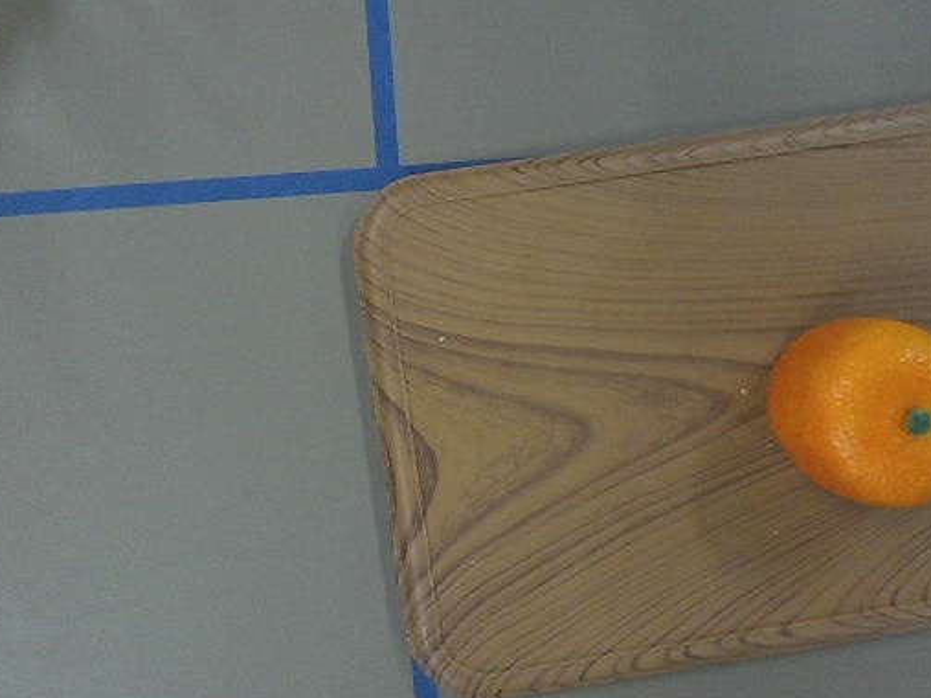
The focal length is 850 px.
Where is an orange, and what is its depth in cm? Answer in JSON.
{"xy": [876, 403], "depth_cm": 31.2}
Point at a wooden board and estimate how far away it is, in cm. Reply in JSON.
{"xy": [583, 315], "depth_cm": 35.6}
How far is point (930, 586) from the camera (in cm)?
35.4
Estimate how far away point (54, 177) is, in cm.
36.7
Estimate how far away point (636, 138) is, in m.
0.374
